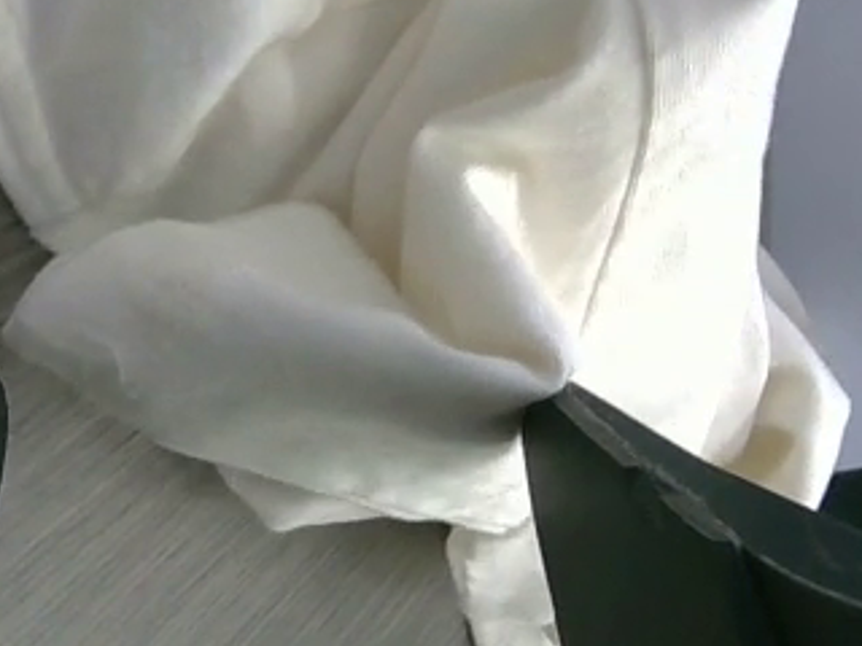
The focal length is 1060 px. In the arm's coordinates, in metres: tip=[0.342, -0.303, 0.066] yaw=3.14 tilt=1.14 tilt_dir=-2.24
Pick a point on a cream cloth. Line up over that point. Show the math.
Cream cloth: pixel (294, 353)
Where the gripper would land: (272, 393)
Offset right in the image: about -0.003 m
Offset up in the image: about 0.007 m
Image right, in the arm's axes = (cos(yaw), sin(yaw)) = (cos(3.14), sin(3.14)) = (-1.000, 0.002)
Image up, in the arm's axes = (-sin(yaw), cos(yaw)) = (-0.002, -1.000)
Move = offset right * image right + offset up * image up = -0.003 * (-1.000, 0.002) + 0.007 * (-0.002, -1.000) = (0.003, -0.007) m
New position = tip + move = (0.342, -0.303) + (0.003, -0.007) = (0.345, -0.310) m
Distance to move = sqrt(0.003^2 + (-0.007)^2) = 0.008 m
Lined up to begin with (within 0.02 m)? 0.008 < 0.02, so yes
